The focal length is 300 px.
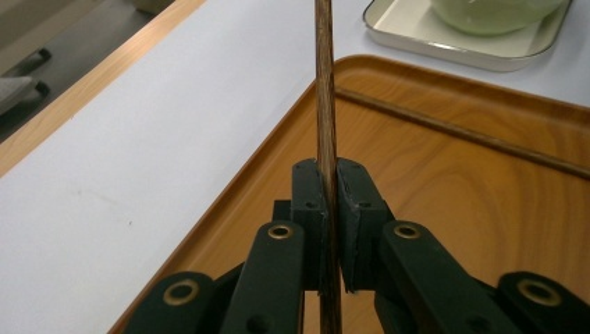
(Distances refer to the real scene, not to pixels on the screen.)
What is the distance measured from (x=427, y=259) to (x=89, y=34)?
7.211 feet

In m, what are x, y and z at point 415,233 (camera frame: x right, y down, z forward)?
(0.028, 0.015, 0.070)

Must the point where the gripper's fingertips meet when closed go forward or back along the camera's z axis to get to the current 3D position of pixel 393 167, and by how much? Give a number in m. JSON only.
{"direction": "forward", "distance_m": 0.091}

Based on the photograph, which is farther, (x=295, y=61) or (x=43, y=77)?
(x=43, y=77)

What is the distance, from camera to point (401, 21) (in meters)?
0.28

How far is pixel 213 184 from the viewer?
23.3 cm

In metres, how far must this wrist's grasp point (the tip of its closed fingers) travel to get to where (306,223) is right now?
0.04

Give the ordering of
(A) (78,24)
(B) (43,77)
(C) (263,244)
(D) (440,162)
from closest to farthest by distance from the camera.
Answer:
(C) (263,244), (D) (440,162), (B) (43,77), (A) (78,24)

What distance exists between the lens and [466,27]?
0.804 feet

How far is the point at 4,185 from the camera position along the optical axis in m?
0.28

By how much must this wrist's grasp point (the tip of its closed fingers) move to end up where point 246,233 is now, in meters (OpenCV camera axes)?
(-0.042, 0.037, 0.089)

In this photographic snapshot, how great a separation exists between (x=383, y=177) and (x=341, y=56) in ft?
0.44

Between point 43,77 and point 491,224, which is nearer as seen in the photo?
point 491,224

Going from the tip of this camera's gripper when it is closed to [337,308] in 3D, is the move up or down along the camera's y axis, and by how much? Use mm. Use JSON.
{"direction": "down", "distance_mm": 30}

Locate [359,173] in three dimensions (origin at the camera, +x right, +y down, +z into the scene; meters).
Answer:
(0.019, 0.002, 0.092)

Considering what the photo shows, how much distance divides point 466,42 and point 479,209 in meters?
0.15

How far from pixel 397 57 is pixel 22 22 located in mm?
1326

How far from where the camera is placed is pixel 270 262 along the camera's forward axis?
0.199ft

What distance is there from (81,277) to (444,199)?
25.5 cm

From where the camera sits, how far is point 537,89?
0.21m

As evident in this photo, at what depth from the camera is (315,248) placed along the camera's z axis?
0.256 ft

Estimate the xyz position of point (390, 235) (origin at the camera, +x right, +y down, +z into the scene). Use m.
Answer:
(0.022, 0.016, 0.069)

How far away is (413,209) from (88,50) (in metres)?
1.98

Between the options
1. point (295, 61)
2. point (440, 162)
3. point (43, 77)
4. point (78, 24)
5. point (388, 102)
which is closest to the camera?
point (440, 162)

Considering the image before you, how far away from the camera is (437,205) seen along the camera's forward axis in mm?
185

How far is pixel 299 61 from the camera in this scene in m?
0.29

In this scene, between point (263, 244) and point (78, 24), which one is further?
point (78, 24)
